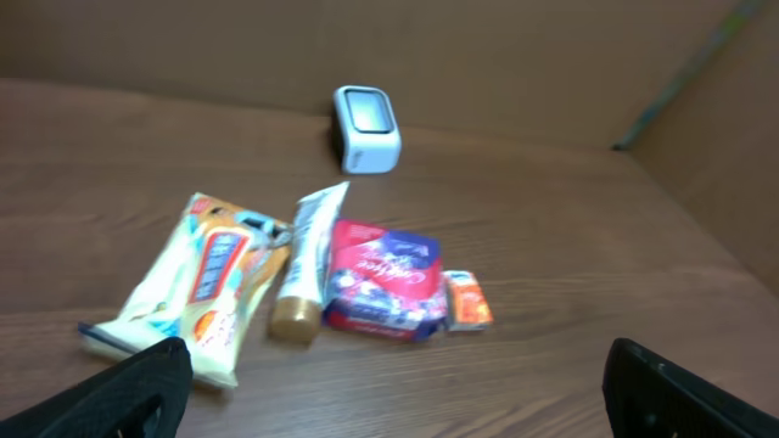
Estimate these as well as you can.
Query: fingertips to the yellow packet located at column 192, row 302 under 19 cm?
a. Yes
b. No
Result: b
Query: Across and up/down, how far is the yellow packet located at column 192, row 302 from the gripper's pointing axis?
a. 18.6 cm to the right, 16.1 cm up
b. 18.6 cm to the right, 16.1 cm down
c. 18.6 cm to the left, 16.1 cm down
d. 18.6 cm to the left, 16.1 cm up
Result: c
